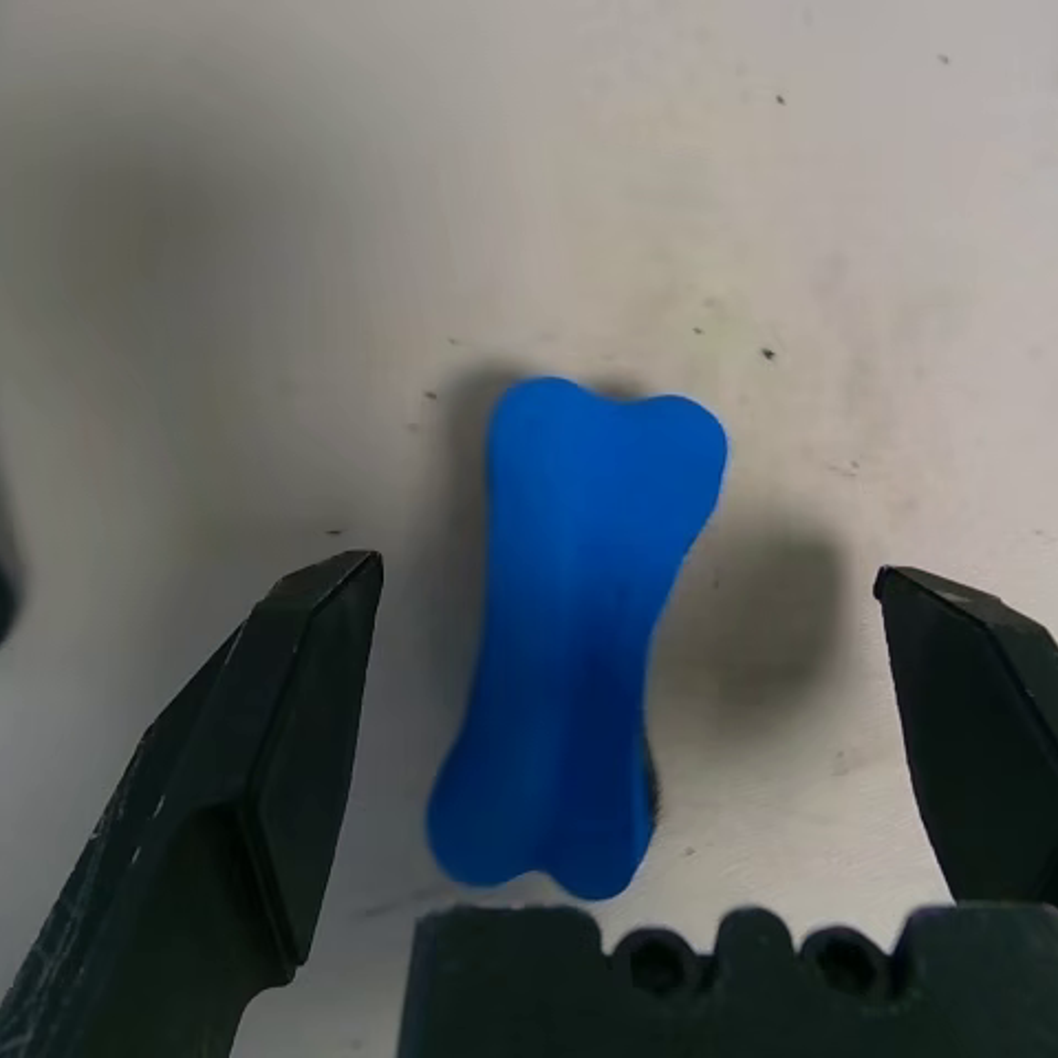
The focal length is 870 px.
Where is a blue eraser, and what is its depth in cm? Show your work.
Pixel: (605, 486)
Edge pixels: (540, 868), (614, 400)
Span in pixels = sqrt((614 - 540)^2 + (868 - 400)^2) = 474 px
True span: about 7.0 cm
Distance from the camera = focal length * true span / span in pixels = 870 * 7.0 / 474 = 12.8 cm
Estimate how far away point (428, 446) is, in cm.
13.6
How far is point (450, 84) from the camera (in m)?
0.139
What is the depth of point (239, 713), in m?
0.085
